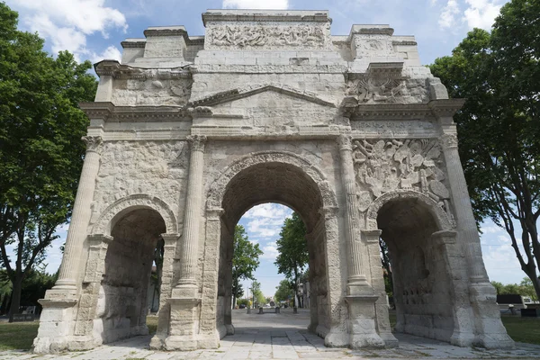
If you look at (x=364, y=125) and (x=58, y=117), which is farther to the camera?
(x=58, y=117)

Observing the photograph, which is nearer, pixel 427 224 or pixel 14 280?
pixel 427 224

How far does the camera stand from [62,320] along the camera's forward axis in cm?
883

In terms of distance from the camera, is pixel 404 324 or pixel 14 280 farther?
pixel 14 280

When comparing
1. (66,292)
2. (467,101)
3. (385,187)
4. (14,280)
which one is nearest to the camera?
(66,292)

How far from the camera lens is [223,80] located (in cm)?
1216

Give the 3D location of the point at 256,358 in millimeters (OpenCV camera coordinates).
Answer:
(-308, 3938, 7230)

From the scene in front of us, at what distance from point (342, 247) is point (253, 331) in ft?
20.6

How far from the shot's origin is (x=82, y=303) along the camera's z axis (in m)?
9.42

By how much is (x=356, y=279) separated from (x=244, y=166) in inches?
194

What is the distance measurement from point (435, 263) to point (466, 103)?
8302mm

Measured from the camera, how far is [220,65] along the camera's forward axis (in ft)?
40.6

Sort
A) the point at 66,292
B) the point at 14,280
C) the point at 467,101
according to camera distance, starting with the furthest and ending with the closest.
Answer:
the point at 14,280 > the point at 467,101 > the point at 66,292

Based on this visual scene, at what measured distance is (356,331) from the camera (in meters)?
8.80

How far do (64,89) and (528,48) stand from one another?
20.3 m

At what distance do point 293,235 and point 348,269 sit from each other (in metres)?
23.4

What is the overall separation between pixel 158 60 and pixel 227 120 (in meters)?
4.19

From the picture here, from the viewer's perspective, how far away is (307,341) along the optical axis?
10.3 m

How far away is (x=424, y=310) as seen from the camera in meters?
11.4

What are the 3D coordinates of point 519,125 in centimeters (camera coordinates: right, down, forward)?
(1071, -234, 1407)

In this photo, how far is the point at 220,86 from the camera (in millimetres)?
12062

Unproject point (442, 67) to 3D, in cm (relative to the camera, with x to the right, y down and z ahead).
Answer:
(860, -564, 1638)

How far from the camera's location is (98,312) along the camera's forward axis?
981cm
